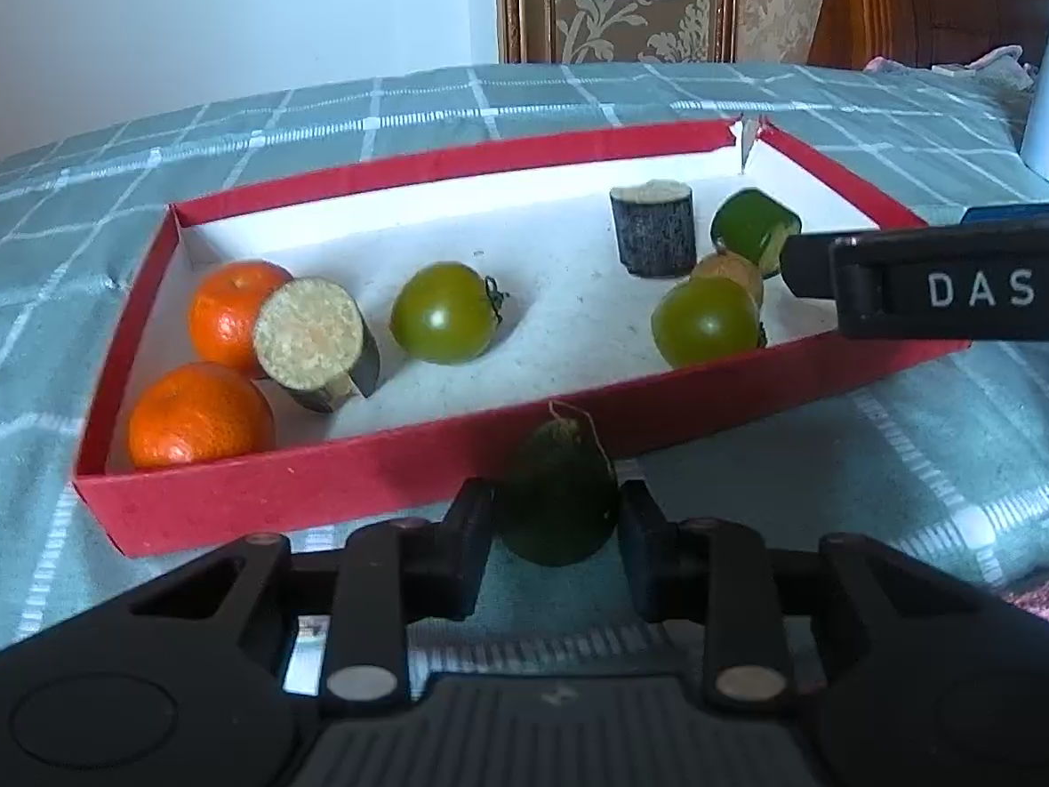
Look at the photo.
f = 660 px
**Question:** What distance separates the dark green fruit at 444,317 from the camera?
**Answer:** 21.0 centimeters

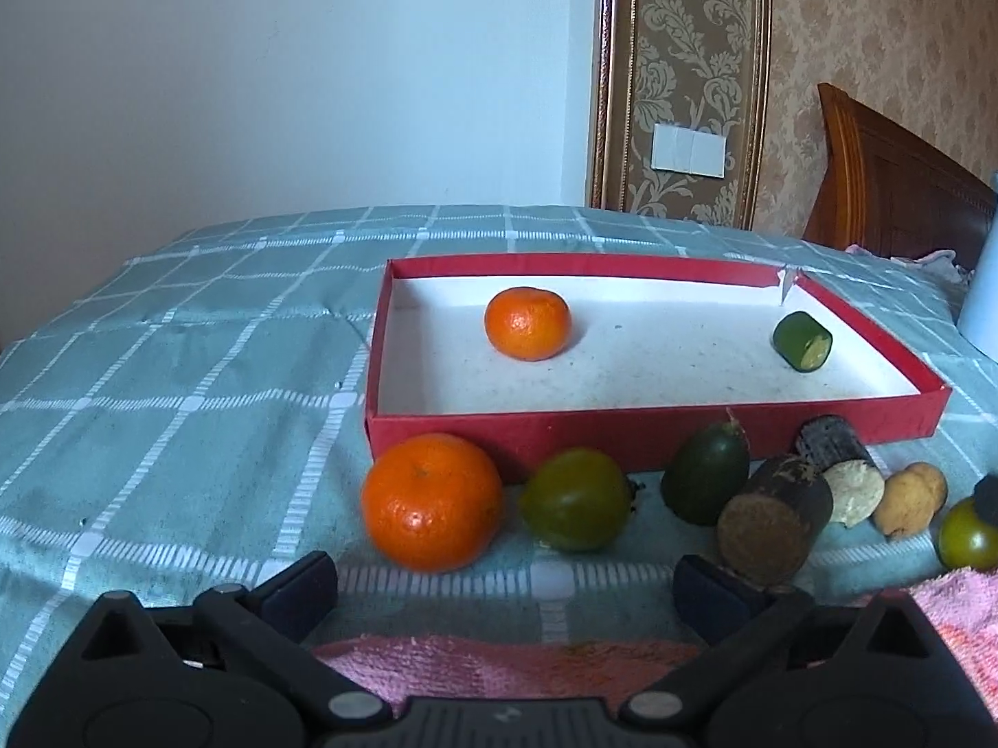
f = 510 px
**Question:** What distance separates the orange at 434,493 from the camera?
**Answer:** 14.2 centimeters

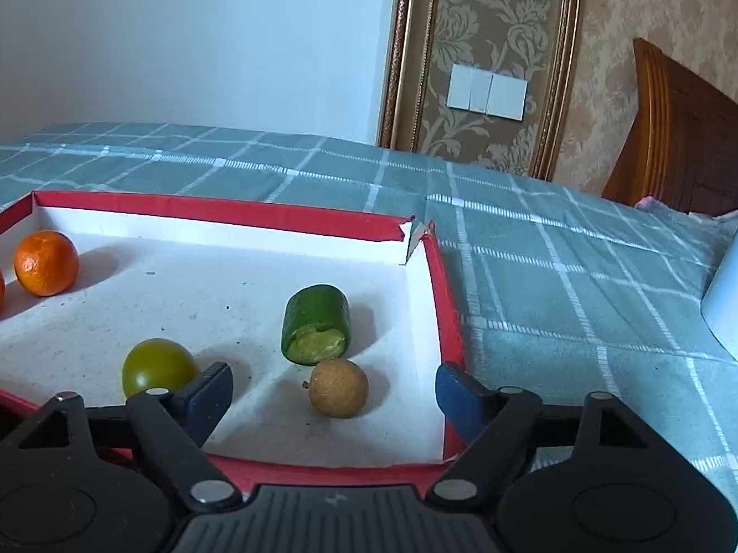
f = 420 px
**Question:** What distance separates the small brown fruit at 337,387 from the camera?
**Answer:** 16.6 centimeters

